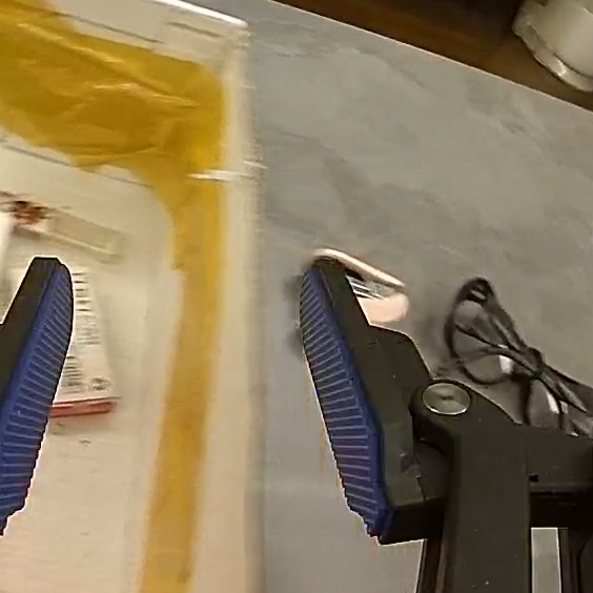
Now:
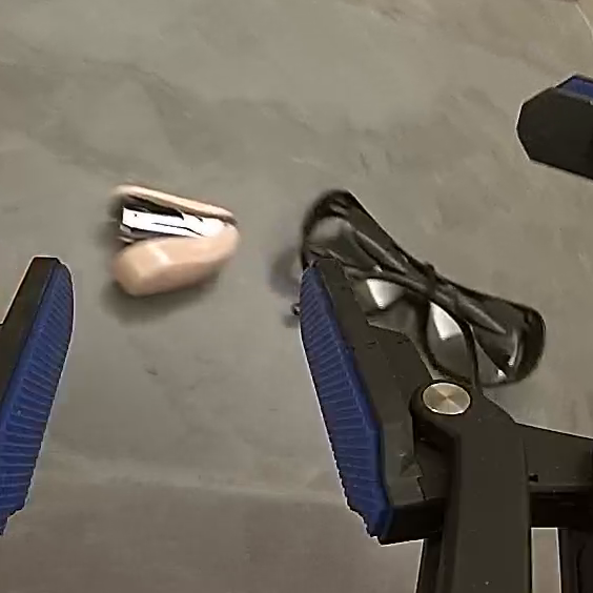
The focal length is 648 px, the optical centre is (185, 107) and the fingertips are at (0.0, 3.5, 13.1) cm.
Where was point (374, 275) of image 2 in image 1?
[500, 352]
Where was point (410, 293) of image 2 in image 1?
[521, 370]
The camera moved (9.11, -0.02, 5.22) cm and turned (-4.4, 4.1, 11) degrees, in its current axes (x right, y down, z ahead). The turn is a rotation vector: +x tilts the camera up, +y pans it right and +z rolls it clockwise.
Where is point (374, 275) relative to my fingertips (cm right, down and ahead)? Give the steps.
Same point in image 1: (500, 352)
Lens distortion: too large to triangulate
Depth by eye ≈ 30.2 cm
Right of the camera ≈ 9.3 cm
Down from the camera ≈ 8.3 cm
Offset = (right, down, depth) - fingertips = (9.3, 8.3, 30.2) - (0.0, 3.5, 13.1) = (9.3, 4.8, 17.1) cm
Between the fingers? no
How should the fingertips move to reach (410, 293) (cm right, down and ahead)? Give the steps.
Same point in image 1: (521, 370)
Lens distortion: too large to triangulate
Depth by eye ≈ 29.9 cm
Right of the camera ≈ 11.2 cm
Down from the camera ≈ 9.3 cm
Offset = (right, down, depth) - fingertips = (11.2, 9.3, 29.9) - (0.0, 3.5, 13.1) = (11.2, 5.8, 16.8) cm
Between the fingers? no
